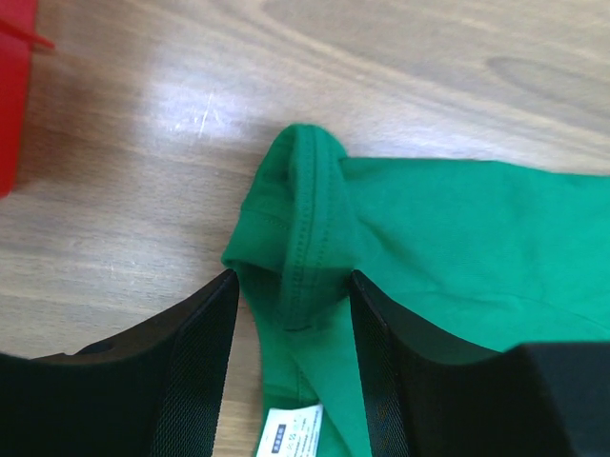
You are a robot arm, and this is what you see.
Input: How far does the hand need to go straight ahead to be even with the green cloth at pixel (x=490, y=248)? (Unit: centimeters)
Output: 2.2 centimetres
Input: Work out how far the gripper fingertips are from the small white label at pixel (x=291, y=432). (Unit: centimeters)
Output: 7.7 centimetres
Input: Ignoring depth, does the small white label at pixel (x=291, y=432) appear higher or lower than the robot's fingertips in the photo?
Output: lower
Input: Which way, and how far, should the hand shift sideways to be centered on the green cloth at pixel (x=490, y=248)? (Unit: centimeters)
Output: 9.0 centimetres to the right
